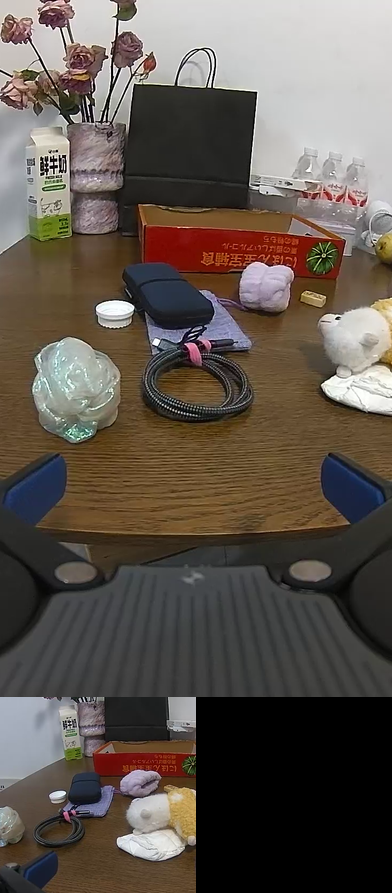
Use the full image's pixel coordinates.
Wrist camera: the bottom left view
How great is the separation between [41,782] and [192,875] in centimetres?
53.5

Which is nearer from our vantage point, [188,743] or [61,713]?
[188,743]

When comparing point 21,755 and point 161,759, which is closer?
point 161,759

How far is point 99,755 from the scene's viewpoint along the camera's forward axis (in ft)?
1.995

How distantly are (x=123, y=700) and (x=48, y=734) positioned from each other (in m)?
0.488

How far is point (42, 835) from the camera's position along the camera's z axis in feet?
1.207

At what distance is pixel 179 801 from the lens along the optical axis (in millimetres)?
299

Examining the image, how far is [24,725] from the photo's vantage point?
1.128m

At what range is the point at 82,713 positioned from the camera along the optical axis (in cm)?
83.5

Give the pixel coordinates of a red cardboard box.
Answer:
[150, 765]

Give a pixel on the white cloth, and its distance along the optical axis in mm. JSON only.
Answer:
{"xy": [151, 845], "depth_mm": 277}

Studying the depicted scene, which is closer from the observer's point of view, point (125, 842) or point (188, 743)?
point (125, 842)

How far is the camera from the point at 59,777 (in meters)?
0.679

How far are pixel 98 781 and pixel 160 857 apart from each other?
28.7 cm

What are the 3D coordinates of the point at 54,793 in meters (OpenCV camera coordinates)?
(-0.105, -0.005, 0.511)

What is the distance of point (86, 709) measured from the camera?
0.821m

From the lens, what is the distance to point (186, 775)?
55.6 cm

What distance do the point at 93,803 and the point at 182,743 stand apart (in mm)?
468

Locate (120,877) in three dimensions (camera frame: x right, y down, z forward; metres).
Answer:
(0.027, 0.104, 0.255)
